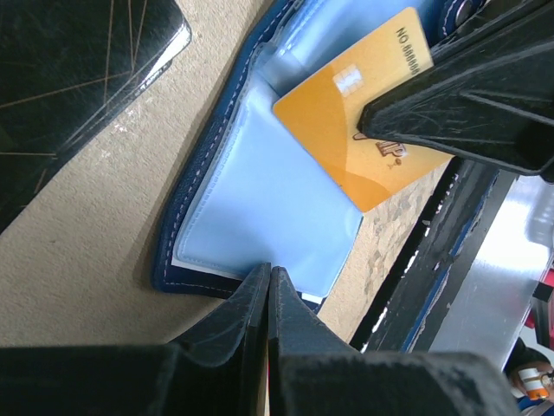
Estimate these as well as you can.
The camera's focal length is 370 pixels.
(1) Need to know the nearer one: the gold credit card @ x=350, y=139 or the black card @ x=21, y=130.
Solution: the black card
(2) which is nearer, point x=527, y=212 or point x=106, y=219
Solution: point x=106, y=219
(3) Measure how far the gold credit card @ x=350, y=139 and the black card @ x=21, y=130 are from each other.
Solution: 0.109 meters
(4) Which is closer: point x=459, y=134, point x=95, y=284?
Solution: point x=95, y=284
